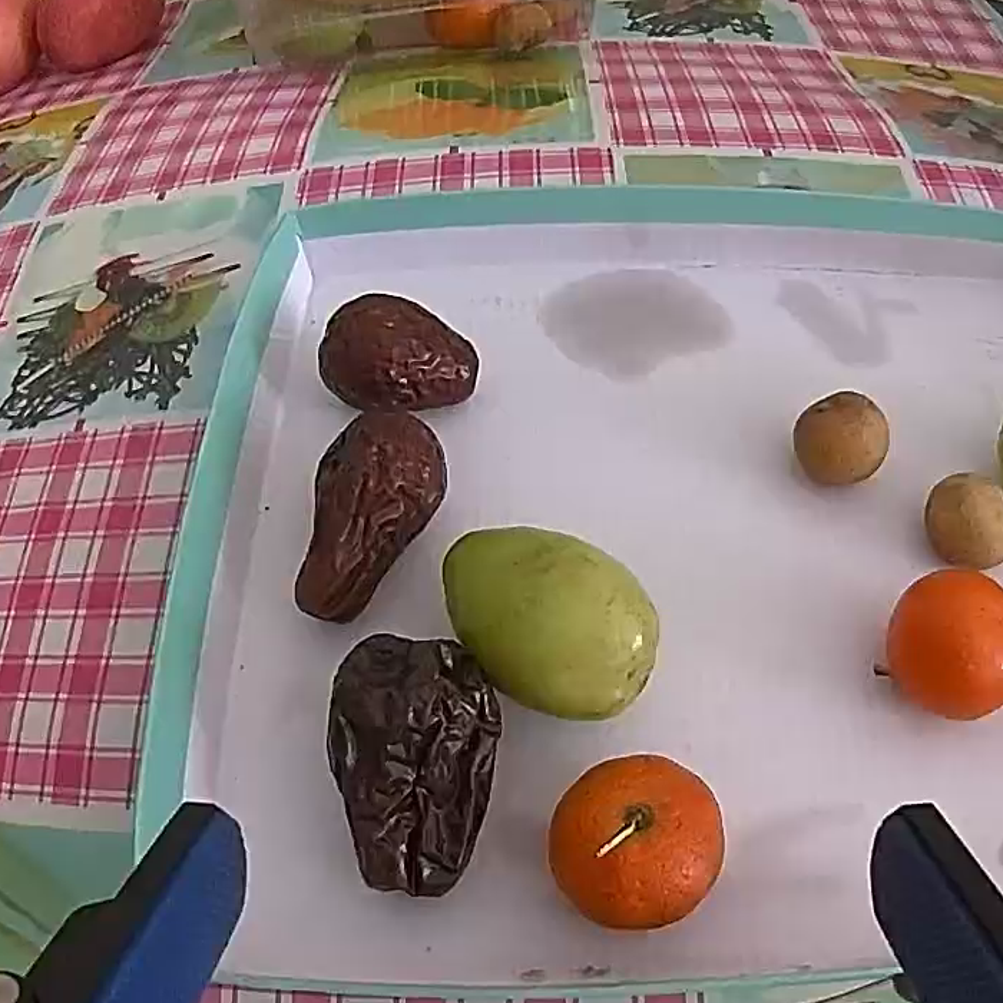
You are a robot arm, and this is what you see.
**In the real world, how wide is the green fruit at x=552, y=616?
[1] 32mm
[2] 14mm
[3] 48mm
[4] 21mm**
3

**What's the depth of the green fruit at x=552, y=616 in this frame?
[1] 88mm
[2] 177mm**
2

